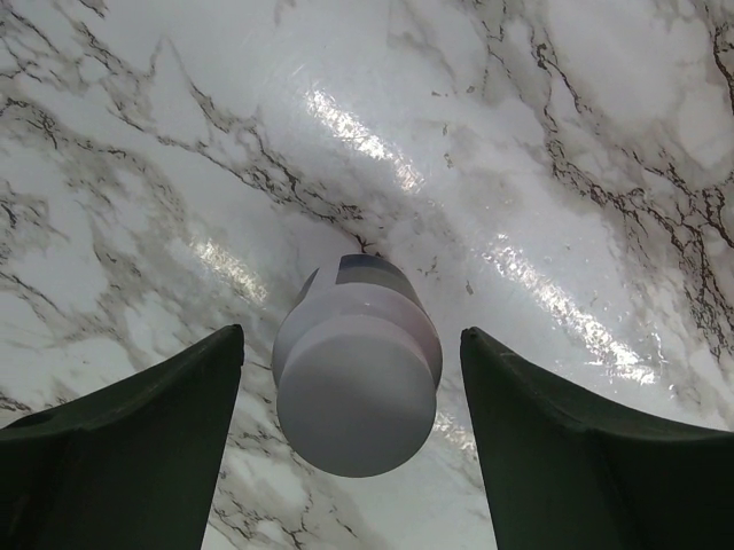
(1) Estimate the distance between the fingertips and the cap at pixel <356, 389>. No need to be exact.
Solution: 4 cm
